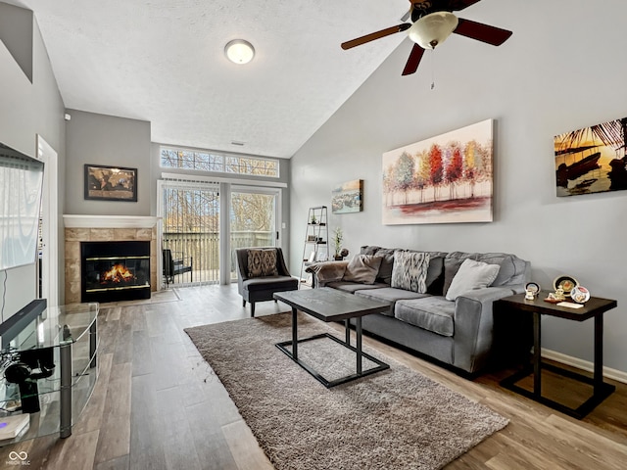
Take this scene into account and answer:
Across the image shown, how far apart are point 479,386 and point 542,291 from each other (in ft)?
3.24

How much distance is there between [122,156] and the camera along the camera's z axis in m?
5.20

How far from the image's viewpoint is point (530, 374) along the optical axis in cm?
252

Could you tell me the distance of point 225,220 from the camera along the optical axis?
6574 millimetres

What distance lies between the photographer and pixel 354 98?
5105 millimetres

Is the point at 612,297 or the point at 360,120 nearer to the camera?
the point at 612,297

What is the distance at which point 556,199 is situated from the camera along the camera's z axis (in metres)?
2.75

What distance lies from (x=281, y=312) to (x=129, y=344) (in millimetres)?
1767

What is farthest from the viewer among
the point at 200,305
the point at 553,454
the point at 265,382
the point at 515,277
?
the point at 200,305

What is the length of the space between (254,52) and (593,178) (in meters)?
3.73

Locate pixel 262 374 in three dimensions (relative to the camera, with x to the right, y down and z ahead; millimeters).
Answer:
(-395, 1072, 2486)

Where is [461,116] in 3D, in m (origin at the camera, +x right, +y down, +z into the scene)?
(1.61, -1.29, 3.51)

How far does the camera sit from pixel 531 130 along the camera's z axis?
292cm

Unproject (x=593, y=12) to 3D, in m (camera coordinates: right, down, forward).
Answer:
(2.15, -1.71, 2.49)

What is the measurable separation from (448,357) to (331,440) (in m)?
1.26

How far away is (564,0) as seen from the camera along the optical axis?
2.64 m

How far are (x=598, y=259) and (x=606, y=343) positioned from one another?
65 cm

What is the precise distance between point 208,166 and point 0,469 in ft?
18.2

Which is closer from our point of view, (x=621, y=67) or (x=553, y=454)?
(x=553, y=454)

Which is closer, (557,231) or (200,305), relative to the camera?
(557,231)

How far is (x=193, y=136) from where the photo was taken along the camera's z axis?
231 inches

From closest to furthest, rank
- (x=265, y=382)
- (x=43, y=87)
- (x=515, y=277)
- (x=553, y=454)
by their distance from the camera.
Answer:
1. (x=553, y=454)
2. (x=265, y=382)
3. (x=515, y=277)
4. (x=43, y=87)

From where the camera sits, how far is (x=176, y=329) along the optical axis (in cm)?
361
